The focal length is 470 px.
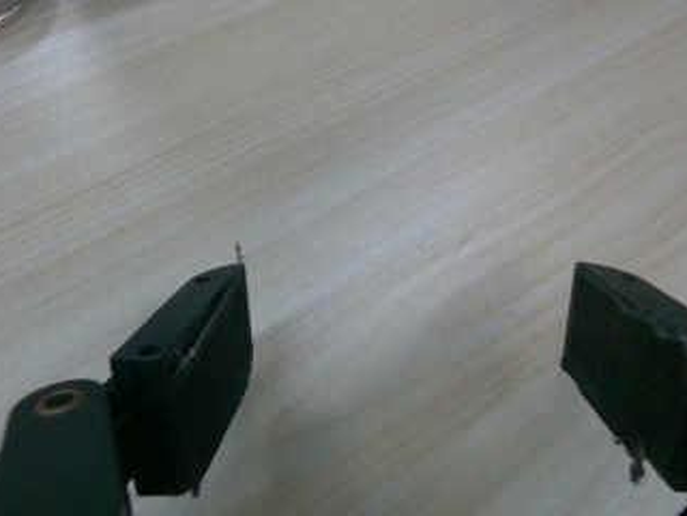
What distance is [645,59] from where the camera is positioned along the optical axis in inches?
6.14

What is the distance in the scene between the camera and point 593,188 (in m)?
0.136

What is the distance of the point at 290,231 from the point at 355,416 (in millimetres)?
52

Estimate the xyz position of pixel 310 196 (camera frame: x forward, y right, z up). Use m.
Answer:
(0.134, -0.009, 0.017)

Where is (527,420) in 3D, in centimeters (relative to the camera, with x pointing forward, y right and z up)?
(11.1, 4.5, -4.0)

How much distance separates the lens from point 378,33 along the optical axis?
0.158 m

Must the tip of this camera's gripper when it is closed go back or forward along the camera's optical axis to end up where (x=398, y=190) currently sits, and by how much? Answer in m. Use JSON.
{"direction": "forward", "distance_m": 0.023}

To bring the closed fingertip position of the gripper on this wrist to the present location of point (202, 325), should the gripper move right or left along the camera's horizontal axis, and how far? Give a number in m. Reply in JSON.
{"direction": "left", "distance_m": 0.039}

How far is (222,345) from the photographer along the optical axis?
0.271 feet

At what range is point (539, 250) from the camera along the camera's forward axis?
0.128 m

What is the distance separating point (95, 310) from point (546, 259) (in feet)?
0.393

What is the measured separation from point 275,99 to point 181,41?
0.129ft

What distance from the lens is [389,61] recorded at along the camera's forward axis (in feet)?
0.504

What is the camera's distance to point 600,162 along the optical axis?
0.459 ft

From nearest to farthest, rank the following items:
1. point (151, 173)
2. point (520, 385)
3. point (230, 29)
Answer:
point (520, 385) < point (151, 173) < point (230, 29)

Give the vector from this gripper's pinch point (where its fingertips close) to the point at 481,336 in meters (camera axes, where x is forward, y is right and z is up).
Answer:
(0.006, 0.019, -0.013)

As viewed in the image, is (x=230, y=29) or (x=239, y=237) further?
(x=230, y=29)

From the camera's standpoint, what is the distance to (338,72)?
0.498ft

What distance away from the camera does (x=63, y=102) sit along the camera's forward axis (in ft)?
0.477

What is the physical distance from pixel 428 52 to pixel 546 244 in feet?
0.250

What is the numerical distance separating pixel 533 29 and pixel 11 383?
188 mm

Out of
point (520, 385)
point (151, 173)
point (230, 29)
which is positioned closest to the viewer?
point (520, 385)

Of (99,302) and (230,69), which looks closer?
(99,302)

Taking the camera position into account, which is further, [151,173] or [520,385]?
[151,173]

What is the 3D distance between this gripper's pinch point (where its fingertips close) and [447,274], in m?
0.017

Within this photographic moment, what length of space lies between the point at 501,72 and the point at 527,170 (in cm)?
3.9

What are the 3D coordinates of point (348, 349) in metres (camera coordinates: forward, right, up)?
(0.117, 0.002, -0.023)
